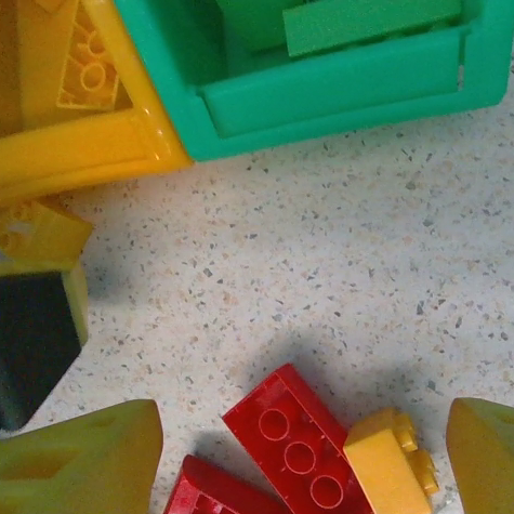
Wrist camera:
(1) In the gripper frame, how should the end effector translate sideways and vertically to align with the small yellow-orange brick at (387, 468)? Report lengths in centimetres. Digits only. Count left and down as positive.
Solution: [-3.0, 5.7]
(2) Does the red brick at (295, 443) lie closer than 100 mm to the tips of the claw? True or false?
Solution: True.
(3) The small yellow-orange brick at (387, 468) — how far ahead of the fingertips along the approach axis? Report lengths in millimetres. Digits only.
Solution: 33
